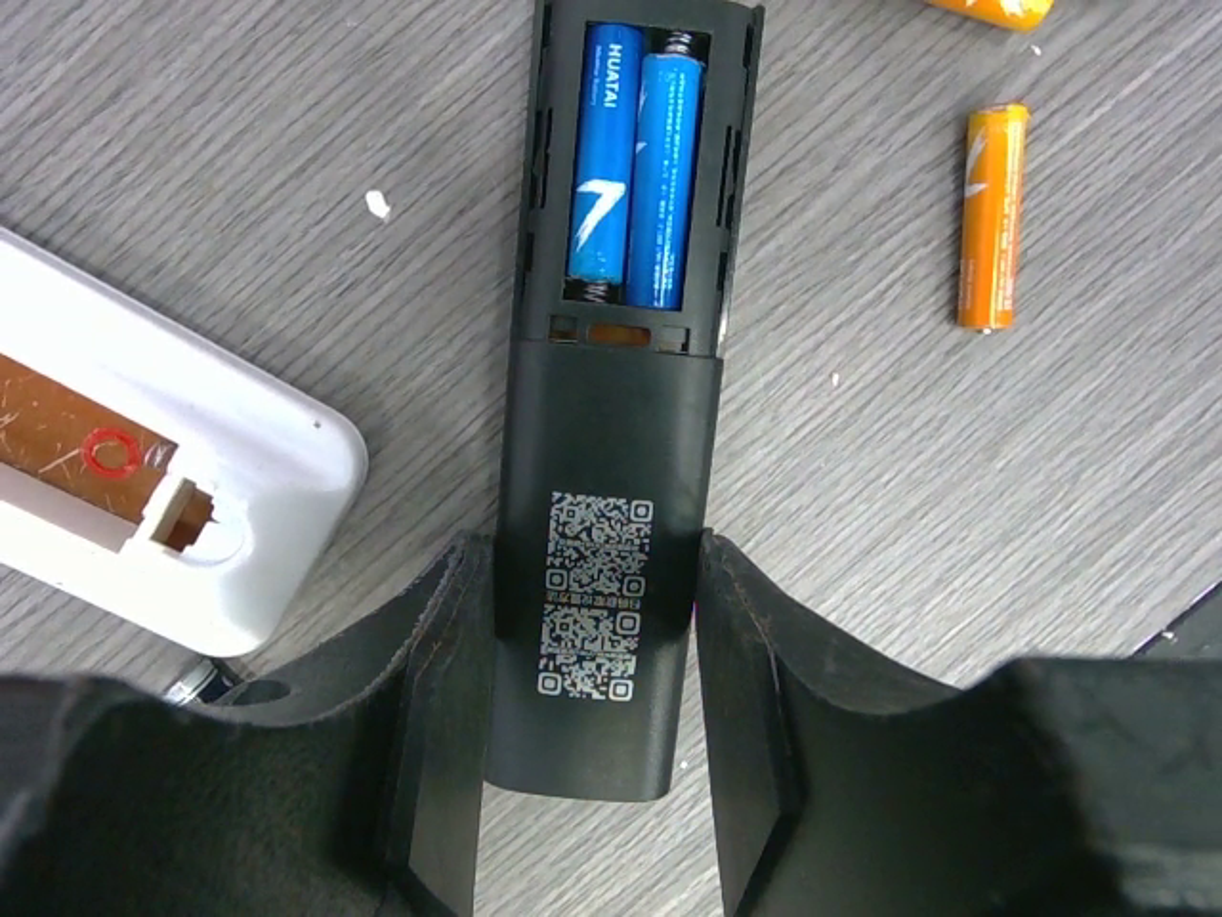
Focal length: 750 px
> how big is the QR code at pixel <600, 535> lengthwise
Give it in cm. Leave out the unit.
3.9
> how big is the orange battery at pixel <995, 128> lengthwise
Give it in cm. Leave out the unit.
4.2
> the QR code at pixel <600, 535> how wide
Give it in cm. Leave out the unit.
1.7
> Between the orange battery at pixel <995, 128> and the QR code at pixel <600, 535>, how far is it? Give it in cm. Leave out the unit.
10.9
